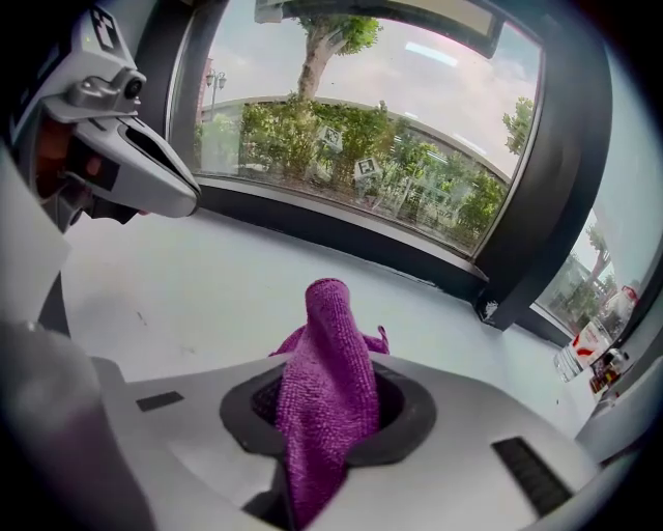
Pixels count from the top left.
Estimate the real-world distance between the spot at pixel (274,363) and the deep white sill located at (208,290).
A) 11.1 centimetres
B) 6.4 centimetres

A

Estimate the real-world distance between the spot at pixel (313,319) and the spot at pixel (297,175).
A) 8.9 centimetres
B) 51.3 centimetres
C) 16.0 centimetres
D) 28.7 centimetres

D

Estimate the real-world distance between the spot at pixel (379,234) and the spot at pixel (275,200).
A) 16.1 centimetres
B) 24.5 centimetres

A

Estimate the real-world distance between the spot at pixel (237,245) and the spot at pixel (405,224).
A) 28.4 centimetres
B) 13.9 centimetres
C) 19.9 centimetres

A

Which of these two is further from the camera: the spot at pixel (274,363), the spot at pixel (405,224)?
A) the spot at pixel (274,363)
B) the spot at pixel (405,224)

B

